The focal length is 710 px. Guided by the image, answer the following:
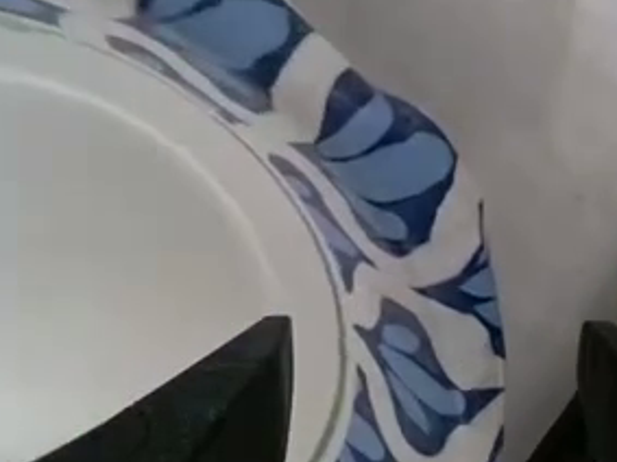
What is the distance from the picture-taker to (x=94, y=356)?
6.44 inches

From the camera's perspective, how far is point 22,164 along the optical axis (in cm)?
14.6

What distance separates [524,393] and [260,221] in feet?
0.247

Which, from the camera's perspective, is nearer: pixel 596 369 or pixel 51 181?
pixel 596 369

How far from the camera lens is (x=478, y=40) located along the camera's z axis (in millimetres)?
128

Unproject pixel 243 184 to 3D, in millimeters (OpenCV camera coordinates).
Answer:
(-13, -10, 145)

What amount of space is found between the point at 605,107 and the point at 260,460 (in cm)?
9.5

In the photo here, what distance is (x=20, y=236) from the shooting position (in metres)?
0.152

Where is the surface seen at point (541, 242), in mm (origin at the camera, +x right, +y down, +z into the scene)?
(50, 3, 147)

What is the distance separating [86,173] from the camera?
0.146m

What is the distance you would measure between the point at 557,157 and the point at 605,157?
0.033 ft

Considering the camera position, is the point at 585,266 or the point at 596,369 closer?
the point at 596,369

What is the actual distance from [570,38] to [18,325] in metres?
0.131

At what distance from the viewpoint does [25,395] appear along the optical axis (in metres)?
0.168

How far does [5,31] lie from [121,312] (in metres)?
0.062

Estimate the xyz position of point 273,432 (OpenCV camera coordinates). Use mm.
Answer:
(-4, 26, 93)

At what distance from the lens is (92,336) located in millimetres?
162

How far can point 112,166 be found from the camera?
146mm

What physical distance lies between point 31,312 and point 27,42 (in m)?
0.059

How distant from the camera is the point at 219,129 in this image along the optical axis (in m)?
0.140

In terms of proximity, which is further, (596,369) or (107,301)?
(107,301)
